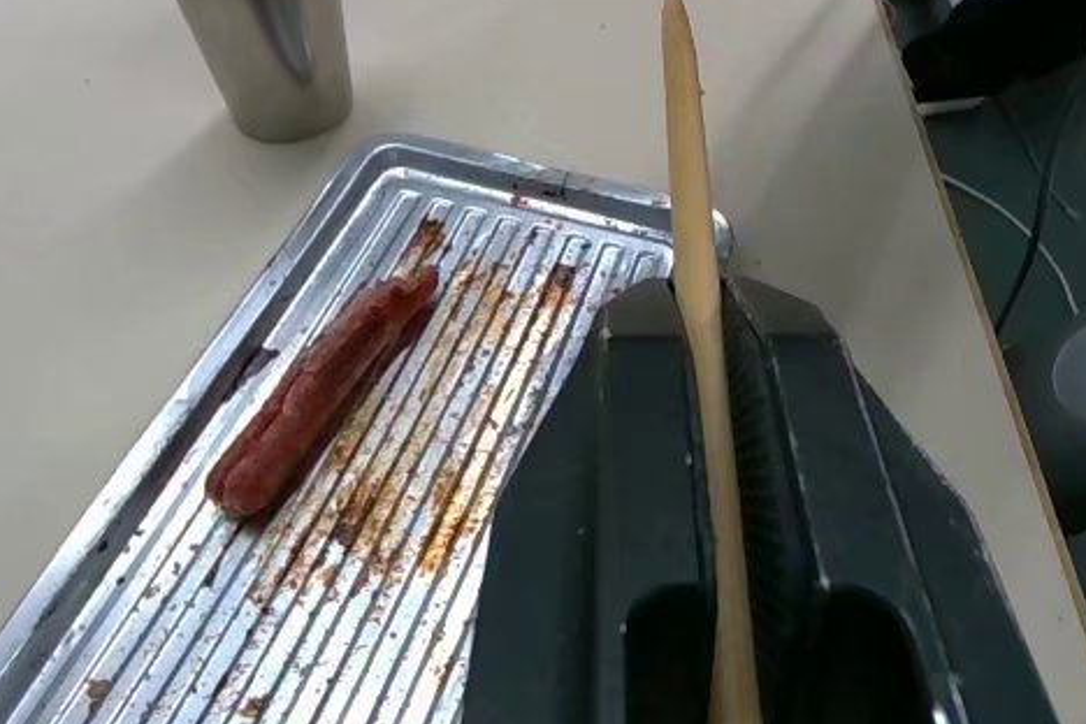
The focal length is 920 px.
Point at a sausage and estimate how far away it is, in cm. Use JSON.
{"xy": [360, 339], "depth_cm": 27.1}
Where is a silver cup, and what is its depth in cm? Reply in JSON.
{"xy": [263, 3], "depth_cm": 30.8}
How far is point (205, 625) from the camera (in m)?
0.225
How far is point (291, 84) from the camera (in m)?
0.334
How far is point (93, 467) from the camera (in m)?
0.257
